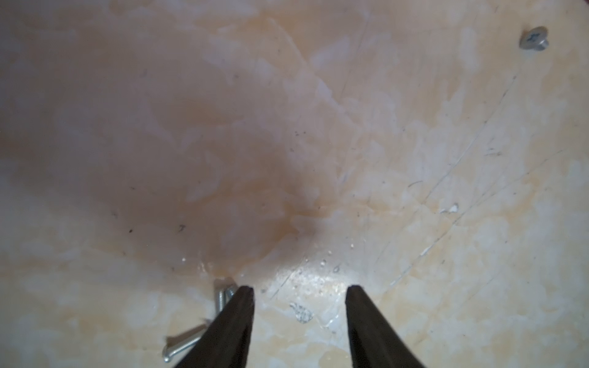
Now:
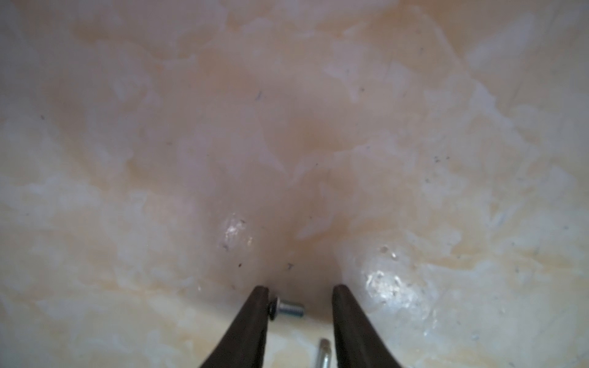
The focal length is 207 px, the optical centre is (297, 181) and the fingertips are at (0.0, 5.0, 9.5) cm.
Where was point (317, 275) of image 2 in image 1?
[208, 233]
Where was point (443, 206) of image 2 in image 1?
[304, 169]
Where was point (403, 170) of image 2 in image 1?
[273, 141]
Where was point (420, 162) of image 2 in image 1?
[285, 135]
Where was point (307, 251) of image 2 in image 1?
[198, 212]
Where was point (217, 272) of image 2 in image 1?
[105, 240]
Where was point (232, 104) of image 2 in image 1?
[116, 78]
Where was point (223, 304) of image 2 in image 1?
[114, 272]
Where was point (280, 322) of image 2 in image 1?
[175, 282]
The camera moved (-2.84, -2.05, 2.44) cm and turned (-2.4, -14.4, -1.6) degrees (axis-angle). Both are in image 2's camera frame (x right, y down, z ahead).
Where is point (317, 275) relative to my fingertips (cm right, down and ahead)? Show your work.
In image 1: (208, 233)
Lens distortion: small
With the camera's turn undone = (208, 233) rotated by (2.4, 14.4, 1.6) degrees = (264, 219)
Shift in y = 219 - 275 = -56 px
Pixels from centre = 219 - 181 = 38 px
Depth = (focal length · move down - pixels from centre · move ahead) / shift = (207 · (-2.05) - 38 · 2.44) / (-56) = (-424.35 - 92.72) / (-56) = -517.07 / (-56) = 9.2 cm
Right of the camera ≈ 0.9 cm
Down from the camera ≈ 3.9 cm
From the fingertips = (right, down, depth) - fingertips = (0.9, 3.9, 9.2) - (0.0, 5.0, 9.5) = (0.9, -1.1, -0.3) cm
Between the fingers? maybe
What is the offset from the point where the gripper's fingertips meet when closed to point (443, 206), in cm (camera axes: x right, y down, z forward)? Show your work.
In image 1: (304, 169)
Lens distortion: small
With the camera's turn undone = (304, 169) rotated by (2.4, 14.4, 1.6) degrees = (358, 161)
Shift in x = 358 - 443 = -85 px
Pixels from centre = 358 - 297 = 61 px
Depth = (focal length · move right - pixels from centre · move ahead) / shift = (207 · (-2.84) - 61 · 2.44) / (-85) = (-587.88 - 148.84) / (-85) = -736.72 / (-85) = 8.7 cm
Right of the camera = (x - centre x) · depth / focal length = (443 - 297) · 8.7 / 207 = 6.1 cm
Down from the camera = (y - centre y) · depth / focal length = (206 - 181) · 8.7 / 207 = 1.1 cm
From the fingertips = (right, down, depth) - fingertips = (6.1, 1.1, 8.7) - (0.0, 5.0, 9.5) = (6.1, -3.9, -0.8) cm
Between the fingers? no
